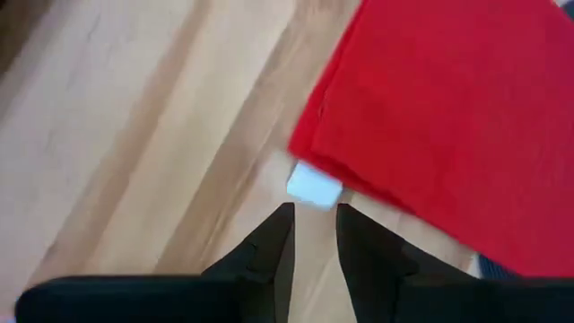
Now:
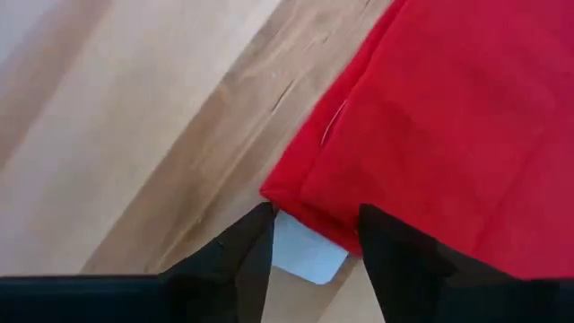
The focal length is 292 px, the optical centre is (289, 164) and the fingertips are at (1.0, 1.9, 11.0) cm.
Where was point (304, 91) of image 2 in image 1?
[303, 86]
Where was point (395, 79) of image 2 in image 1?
[360, 71]
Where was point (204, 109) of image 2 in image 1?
[244, 106]
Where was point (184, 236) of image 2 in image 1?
[242, 183]
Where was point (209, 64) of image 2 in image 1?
[245, 74]
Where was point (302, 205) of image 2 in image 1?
[313, 156]
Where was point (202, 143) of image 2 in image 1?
[246, 124]
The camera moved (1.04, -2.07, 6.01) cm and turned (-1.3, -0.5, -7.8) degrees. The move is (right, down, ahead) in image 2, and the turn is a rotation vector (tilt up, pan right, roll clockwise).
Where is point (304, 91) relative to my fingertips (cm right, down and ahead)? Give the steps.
Match in image 1: (303, 86)
Lens distortion: small
Corrected for the turn = (303, 86) rotated by (1.3, 0.5, 7.8) degrees = (317, 82)
Disparity in x = 317 − 304 = 13 px
Pixels from centre = 317 − 289 = 28 px
Depth = (focal length × move right − pixels from centre × move ahead) / disparity = (292 × 1.04 − 28 × 6.01) / 13 = (303.68 − 168.28) / 13 = 135.4 / 13 = 10.4 cm
Right of the camera = (x − centre x) × depth / focal length = (304 − 289) × 10.4 / 292 = 0.5 cm
Down from the camera = (y − centre y) × depth / focal length = (91 − 164) × 10.4 / 292 = -2.6 cm
Offset = (right, down, depth) − fingertips = (0.5, -2.6, 10.4) − (1.0, 1.9, 11.0) = (-0.5, -4.5, -0.6) cm
Would the fingertips close on that exact spot? no
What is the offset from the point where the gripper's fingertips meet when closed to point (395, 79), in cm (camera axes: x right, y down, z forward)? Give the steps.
Match in image 1: (360, 71)
Lens distortion: small
Corrected for the turn = (360, 71) rotated by (1.3, 0.5, 7.8) degrees = (376, 74)
Disparity in x = 376 − 395 = -19 px
Pixels from centre = 376 − 289 = 87 px
Depth = (focal length × move right − pixels from centre × move ahead) / disparity = (292 × 1.04 − 87 × 6.01) / (-19) = (303.68 − 522.87) / (-19) = -219.19 / (-19) = 11.5 cm
Right of the camera = (x − centre x) × depth / focal length = (395 − 289) × 11.5 / 292 = 4.2 cm
Down from the camera = (y − centre y) × depth / focal length = (79 − 164) × 11.5 / 292 = -3.3 cm
Offset = (right, down, depth) − fingertips = (4.2, -3.3, 11.5) − (1.0, 1.9, 11.0) = (3.2, -5.2, 0.5) cm
Would the fingertips close on that exact spot? no
